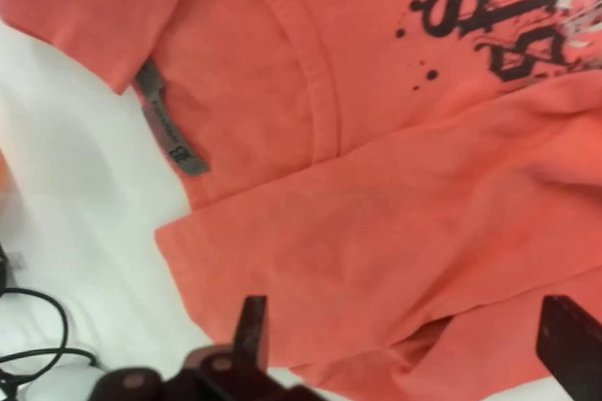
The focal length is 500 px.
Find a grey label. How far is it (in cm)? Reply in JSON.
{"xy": [172, 141], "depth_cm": 26.0}
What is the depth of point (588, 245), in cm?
22.8
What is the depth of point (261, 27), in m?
0.234
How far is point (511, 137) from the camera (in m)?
0.222
